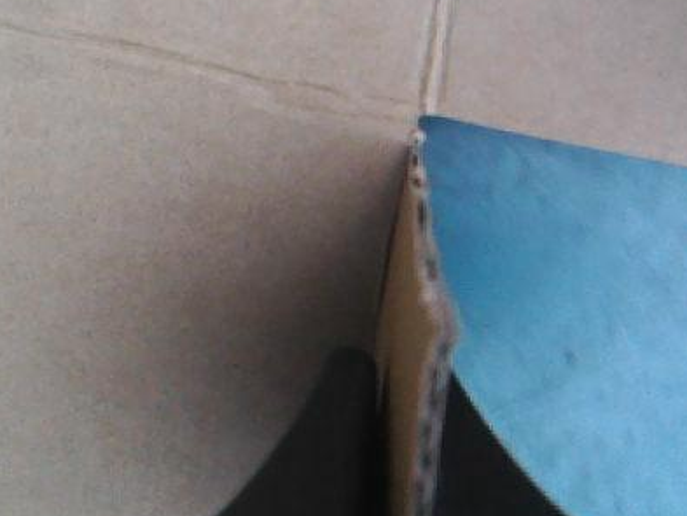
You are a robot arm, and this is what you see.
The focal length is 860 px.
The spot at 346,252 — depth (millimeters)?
roughly 175mm
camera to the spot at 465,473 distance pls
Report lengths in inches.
roughly 3.4in
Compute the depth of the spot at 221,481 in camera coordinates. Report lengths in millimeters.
roughly 184mm
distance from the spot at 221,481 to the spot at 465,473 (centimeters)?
roughly 10.6cm
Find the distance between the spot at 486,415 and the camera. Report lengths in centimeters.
roughly 18.2cm
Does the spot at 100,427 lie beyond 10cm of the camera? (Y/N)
Y
